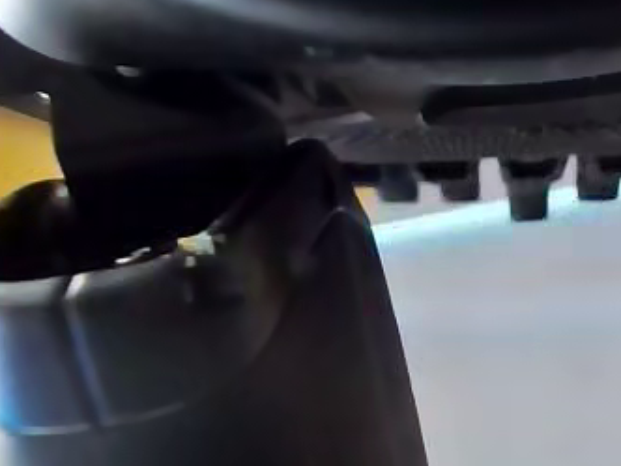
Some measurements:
What is the true 3D distance from the spot at (318, 204) to the spot at (83, 139) in millimeters? Leave out the unit. Answer: 28
From this vantage point, how far off is the spot at (83, 139) in millimeters? Leave out the unit. Answer: 73
Tell me how far into the scene the spot at (32, 311) sits, measured from the camera. I need it in millimeters. Leave out the unit. Answer: 65
Please report the distance between the lens and the spot at (343, 171). I need it in millimeters. Leave out the unit. Answer: 79
How far does the camera sit from the spot at (135, 115) in millimeters? Leave out the unit. Answer: 72
Quick one: depth of the spot at (318, 204) in millimeters? Leave out the unit. Answer: 73
distance camera the spot at (163, 38)
I need it in millimeters. Leave out the unit. Answer: 64
what depth is the spot at (397, 429) at
I need it in millimeters. Leave out the unit. Answer: 80
